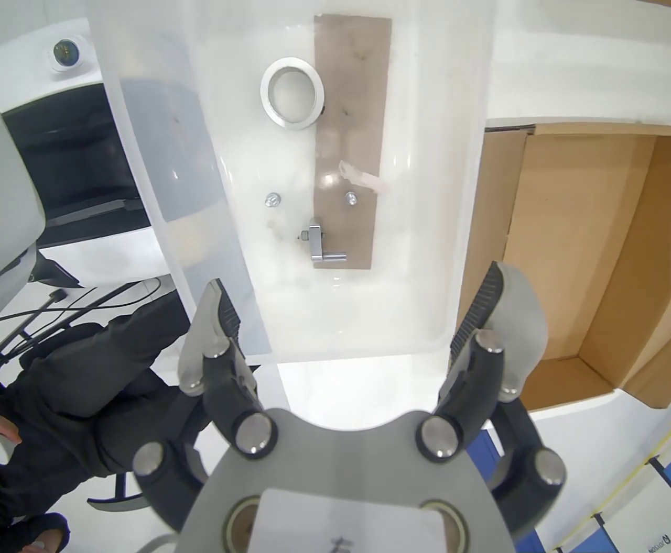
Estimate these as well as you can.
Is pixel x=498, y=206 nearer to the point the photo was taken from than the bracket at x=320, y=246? Yes.
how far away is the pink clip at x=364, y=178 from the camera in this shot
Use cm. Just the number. 23.2
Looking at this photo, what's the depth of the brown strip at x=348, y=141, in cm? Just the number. 21.6
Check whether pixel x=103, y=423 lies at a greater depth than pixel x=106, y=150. Yes.
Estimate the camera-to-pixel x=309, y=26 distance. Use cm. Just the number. 17.7
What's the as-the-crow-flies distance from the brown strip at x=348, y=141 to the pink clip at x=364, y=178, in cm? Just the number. 3.5
